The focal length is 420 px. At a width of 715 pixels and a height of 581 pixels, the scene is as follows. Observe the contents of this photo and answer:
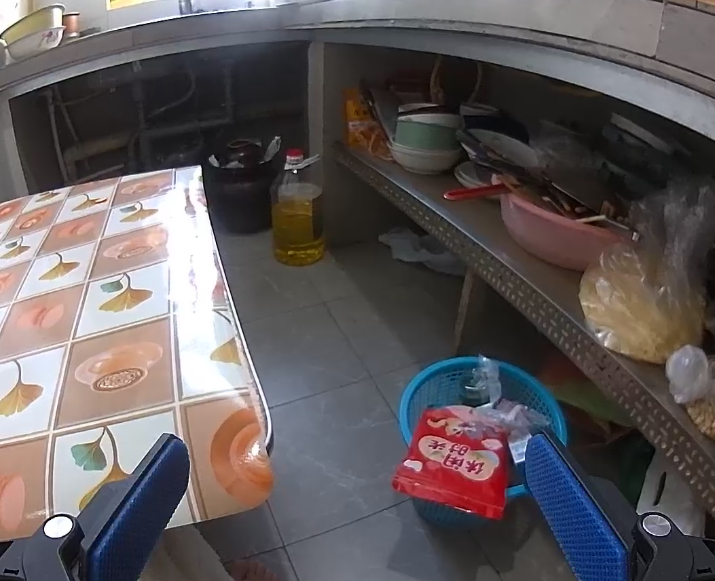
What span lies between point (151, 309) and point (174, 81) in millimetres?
1332

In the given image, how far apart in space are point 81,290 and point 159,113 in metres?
1.277

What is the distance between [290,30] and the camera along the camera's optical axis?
1088 millimetres

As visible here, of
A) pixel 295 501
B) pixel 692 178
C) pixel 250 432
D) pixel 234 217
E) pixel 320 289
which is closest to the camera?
pixel 250 432

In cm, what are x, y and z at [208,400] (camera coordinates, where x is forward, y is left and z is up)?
(24.8, 9.5, -6.8)

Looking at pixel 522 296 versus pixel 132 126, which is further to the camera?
pixel 132 126

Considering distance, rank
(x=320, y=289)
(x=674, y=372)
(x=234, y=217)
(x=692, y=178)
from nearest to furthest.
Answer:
(x=674, y=372) → (x=692, y=178) → (x=320, y=289) → (x=234, y=217)

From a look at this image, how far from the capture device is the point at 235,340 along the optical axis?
0.994 ft

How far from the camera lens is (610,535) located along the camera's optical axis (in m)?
0.059

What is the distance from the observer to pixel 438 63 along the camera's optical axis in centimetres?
108.2

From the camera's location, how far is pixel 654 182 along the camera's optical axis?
62.6 cm

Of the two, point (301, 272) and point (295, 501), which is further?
point (301, 272)

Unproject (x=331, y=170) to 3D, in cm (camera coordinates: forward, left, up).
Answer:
(117.9, 7.4, 34.9)

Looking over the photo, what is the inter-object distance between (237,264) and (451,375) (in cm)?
83.2

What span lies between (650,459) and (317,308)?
0.852 metres

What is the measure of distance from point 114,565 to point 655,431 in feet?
1.773

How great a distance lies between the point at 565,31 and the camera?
1.046ft

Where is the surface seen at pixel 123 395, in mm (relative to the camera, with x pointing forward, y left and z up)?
(246, 158, -68)

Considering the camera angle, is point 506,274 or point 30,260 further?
point 506,274

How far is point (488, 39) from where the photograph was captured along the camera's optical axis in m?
0.448

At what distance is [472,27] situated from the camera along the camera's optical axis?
438 mm

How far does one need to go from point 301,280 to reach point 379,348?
1.136 ft

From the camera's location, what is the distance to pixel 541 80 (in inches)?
36.76
